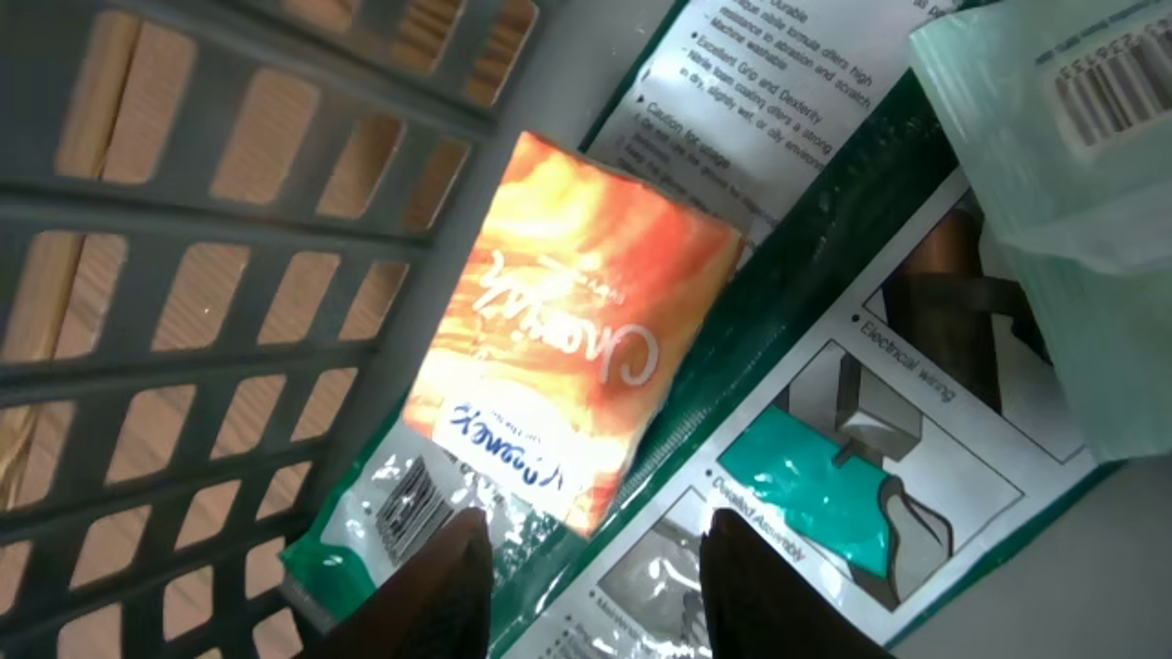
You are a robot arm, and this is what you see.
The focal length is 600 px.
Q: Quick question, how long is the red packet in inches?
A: approx. 2.8 inches
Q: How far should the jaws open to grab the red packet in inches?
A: approx. 2.0 inches
